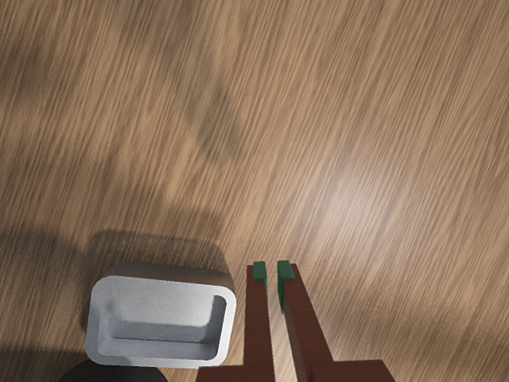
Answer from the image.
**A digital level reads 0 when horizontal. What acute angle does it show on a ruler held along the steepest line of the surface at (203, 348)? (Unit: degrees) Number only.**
90

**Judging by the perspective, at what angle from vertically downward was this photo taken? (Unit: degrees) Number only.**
11

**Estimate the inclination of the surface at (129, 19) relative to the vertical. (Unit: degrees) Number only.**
90

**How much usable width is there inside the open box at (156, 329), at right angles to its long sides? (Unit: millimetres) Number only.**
48

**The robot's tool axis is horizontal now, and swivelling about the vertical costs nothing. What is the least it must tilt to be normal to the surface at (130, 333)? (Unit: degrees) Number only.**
90

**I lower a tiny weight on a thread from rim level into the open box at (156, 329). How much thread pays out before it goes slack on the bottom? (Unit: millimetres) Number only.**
15

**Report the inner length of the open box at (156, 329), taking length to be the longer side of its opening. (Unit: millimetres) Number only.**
78

